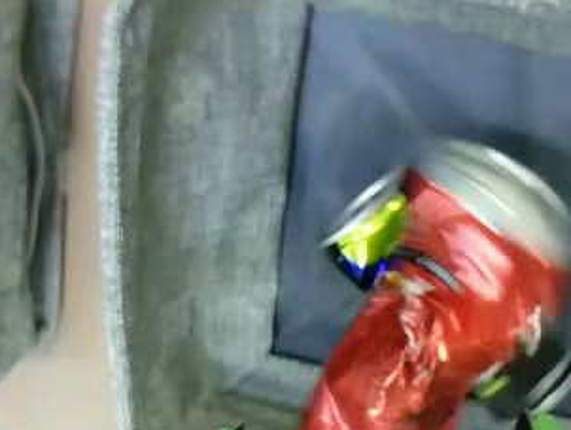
Question: What's the distance to pixel (34,205) from the camera position (meters)?
Answer: About 0.303 m from the camera.

Question: Which of pixel (432,300) or pixel (343,156) is the shorter distance from the camera?
Answer: Closer: pixel (432,300)

Question: what depth is pixel (84,91) at
Give it in meters.
Answer: Approximately 0.318 m.

Question: Estimate depth: pixel (484,211). Give it in meters.
Answer: Its depth is about 0.218 m.

